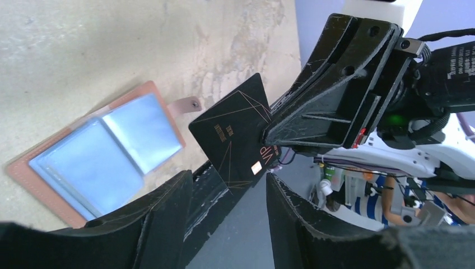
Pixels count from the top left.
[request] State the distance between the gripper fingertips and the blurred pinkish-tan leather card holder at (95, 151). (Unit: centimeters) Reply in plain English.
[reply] Distance from the fingertips to the blurred pinkish-tan leather card holder at (95, 151): 17.6 centimeters.
